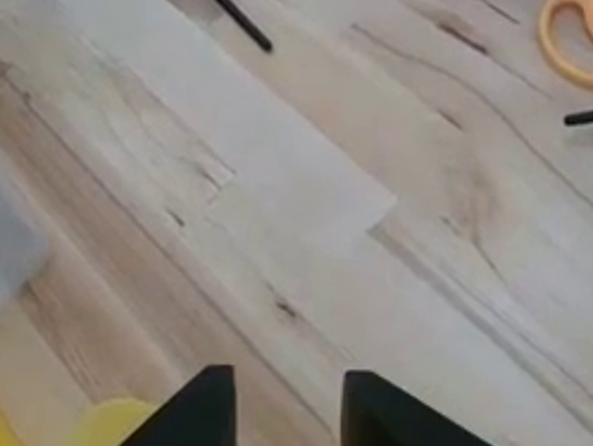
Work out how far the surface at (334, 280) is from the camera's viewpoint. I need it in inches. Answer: 14.4
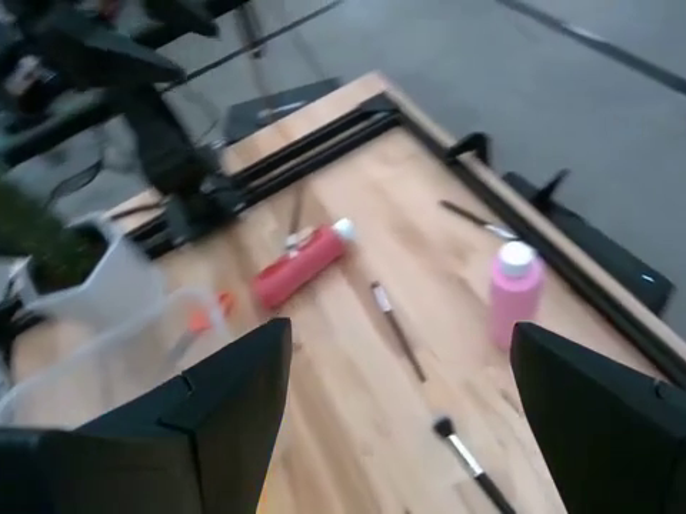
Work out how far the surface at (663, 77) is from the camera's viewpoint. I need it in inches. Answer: 76.0
